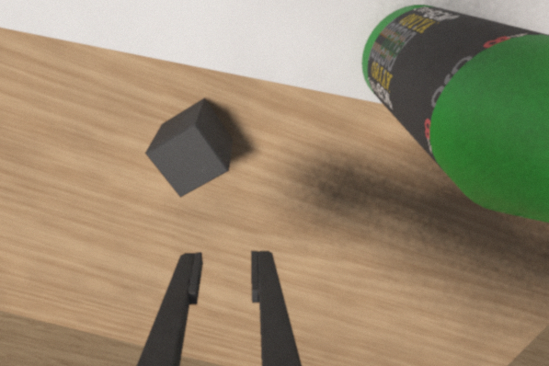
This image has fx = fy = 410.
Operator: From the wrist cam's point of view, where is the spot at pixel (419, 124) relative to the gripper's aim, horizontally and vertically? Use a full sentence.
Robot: The sideways and vertical offset from the gripper's axis to the spot at pixel (419, 124) is 0.077 m right and 0.034 m up.
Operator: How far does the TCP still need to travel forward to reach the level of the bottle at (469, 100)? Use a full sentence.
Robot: Along the tool axis, the bottle at (469, 100) sits beyond the tool tip by 0.011 m.
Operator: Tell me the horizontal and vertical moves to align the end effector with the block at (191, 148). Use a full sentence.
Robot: To aim the arm at the block at (191, 148), jog it 0.023 m left and 0.001 m up.
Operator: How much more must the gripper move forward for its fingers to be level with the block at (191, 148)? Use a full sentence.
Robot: The remaining forward travel before the fingers are even with the block at (191, 148) is 0.095 m.
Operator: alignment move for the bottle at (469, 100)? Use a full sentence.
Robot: To aim the arm at the bottle at (469, 100), jog it 0.079 m right and 0.053 m up.
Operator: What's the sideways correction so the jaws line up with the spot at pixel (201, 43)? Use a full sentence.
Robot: The side-to-side move that centers the gripper on the spot at pixel (201, 43) is 0.020 m left.
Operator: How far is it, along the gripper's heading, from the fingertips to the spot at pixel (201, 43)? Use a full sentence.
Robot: Depth-wise, along the approach, the spot at pixel (201, 43) lies in front of the fingers by 0.144 m.
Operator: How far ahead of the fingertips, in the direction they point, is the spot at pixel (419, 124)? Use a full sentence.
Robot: Moving straight along its axis, the tool tip reaches the level of the spot at pixel (419, 124) after 0.040 m.
